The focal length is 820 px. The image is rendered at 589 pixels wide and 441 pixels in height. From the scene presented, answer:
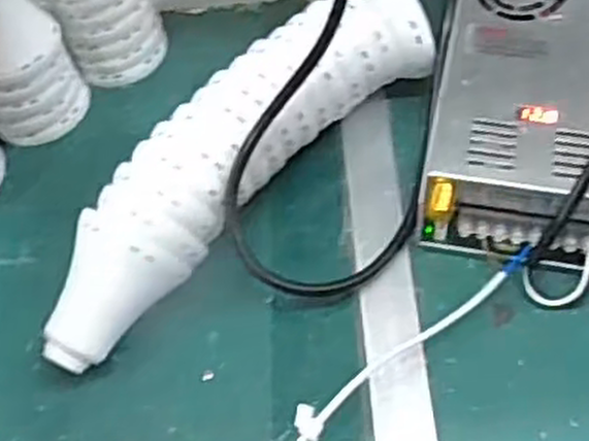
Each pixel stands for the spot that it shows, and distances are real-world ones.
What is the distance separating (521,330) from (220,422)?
165 mm

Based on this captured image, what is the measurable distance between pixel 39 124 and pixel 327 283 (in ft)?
0.726

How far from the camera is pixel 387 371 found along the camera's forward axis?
0.432 meters

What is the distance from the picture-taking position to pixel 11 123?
533 mm

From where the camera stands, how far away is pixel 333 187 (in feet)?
1.640

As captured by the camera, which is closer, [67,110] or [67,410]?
[67,410]

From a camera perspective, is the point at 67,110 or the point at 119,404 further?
the point at 67,110

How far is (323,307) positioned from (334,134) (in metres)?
0.119

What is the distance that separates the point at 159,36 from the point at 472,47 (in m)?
0.218

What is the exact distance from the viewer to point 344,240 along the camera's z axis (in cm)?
47.5

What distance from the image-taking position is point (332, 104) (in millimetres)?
484

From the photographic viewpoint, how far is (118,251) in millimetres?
429

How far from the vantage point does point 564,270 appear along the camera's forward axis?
1.434 feet

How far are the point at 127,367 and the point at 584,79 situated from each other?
30.1 centimetres

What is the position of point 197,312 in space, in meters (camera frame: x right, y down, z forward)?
(-0.053, 0.051, 0.465)

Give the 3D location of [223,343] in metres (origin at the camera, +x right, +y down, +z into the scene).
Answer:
(-0.038, 0.067, 0.454)

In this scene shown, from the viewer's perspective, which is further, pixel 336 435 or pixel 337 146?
pixel 337 146

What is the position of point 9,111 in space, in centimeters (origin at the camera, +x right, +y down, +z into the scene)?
(-17.8, -6.9, 52.3)

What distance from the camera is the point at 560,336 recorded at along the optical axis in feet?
1.408

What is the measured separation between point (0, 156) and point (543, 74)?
34.2 centimetres

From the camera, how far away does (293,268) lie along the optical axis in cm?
46.8
